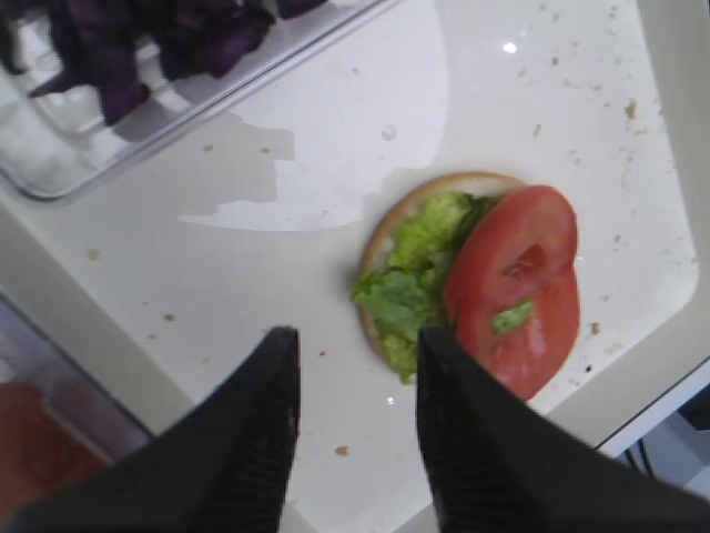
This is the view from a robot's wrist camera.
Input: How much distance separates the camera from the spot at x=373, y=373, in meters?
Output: 0.229 meters
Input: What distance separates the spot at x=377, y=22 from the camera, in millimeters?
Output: 182 millimeters
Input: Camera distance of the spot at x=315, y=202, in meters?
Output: 0.195 meters
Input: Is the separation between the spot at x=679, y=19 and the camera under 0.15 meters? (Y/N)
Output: N
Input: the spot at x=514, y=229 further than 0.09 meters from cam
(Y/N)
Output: Y
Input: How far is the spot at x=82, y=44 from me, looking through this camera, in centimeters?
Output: 14.3 centimeters
